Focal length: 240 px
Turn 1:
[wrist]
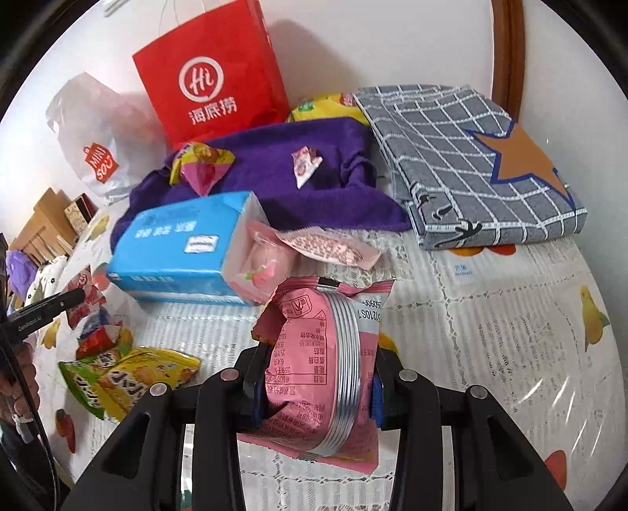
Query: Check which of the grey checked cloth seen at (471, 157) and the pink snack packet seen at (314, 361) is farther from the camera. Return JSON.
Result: {"answer": "grey checked cloth"}
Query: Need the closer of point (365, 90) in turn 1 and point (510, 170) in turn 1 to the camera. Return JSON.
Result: {"answer": "point (510, 170) in turn 1"}
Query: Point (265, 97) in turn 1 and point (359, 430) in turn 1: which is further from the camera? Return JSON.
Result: {"answer": "point (265, 97) in turn 1"}
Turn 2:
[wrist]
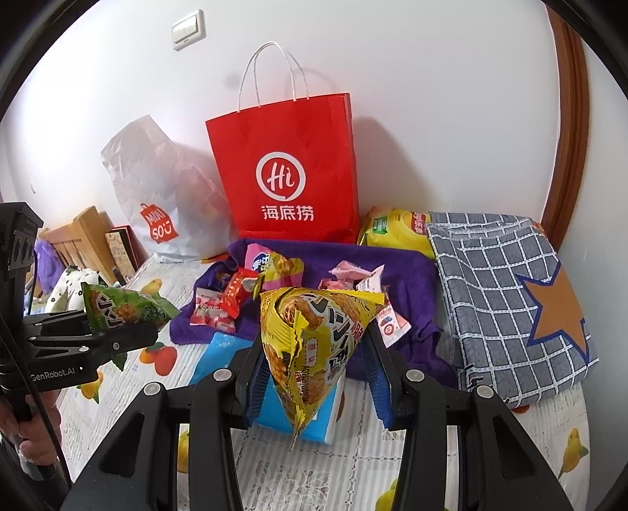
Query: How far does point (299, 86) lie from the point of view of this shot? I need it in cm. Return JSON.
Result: {"answer_cm": 35.3}
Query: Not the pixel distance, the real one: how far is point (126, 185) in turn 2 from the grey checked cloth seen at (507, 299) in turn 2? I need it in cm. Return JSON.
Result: {"answer_cm": 66.8}
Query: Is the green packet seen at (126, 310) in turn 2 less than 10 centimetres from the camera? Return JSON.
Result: {"answer": false}
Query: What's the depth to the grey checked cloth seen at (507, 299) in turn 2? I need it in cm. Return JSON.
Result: {"answer_cm": 27.9}
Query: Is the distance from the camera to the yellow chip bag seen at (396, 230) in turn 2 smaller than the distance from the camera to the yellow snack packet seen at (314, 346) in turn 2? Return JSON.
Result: {"answer": false}
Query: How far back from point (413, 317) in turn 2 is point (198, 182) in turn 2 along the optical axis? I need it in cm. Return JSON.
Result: {"answer_cm": 12.0}
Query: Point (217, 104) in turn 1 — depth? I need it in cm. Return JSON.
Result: {"answer_cm": 30.9}
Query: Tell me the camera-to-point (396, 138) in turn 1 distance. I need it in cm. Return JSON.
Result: {"answer_cm": 22.4}
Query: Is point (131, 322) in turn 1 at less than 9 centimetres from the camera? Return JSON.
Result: {"answer": false}
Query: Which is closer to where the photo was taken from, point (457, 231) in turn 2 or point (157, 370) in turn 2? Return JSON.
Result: {"answer": "point (157, 370) in turn 2"}
